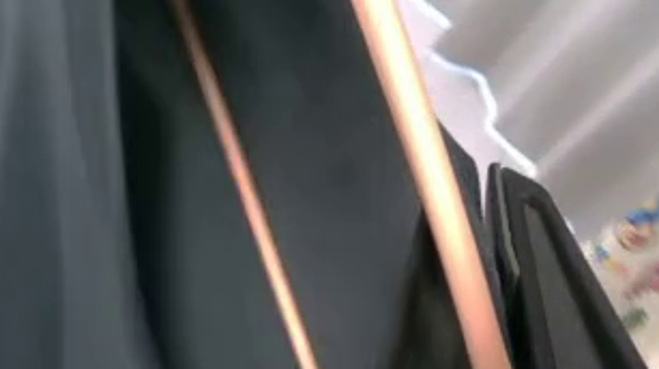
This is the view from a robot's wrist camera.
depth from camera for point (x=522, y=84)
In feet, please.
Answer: about 5.0 feet
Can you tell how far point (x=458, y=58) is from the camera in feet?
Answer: about 5.4 feet
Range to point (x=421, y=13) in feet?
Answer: about 5.6 feet
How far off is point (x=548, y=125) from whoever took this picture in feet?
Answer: about 4.9 feet
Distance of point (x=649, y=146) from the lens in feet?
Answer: about 4.2 feet
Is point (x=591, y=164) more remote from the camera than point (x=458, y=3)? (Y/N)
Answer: N
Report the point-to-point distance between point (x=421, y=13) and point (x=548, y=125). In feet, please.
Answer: about 1.4 feet
